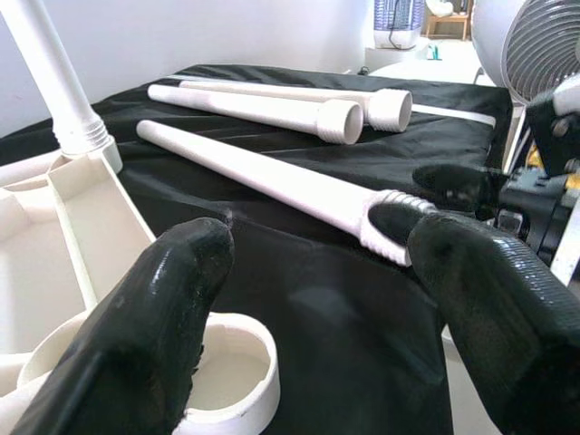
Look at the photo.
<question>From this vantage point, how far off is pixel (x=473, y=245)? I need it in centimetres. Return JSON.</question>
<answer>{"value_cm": 7.3}</answer>
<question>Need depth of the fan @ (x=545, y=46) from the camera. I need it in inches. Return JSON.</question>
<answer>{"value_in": 17.9}</answer>
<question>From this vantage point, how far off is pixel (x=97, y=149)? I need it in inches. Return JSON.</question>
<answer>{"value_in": 13.7}</answer>
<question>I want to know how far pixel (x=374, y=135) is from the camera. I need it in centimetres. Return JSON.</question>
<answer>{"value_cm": 42.7}</answer>
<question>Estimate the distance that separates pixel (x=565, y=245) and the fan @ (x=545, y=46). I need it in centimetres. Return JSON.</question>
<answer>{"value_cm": 38.6}</answer>
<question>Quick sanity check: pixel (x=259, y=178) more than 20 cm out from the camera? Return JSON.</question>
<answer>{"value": true}</answer>
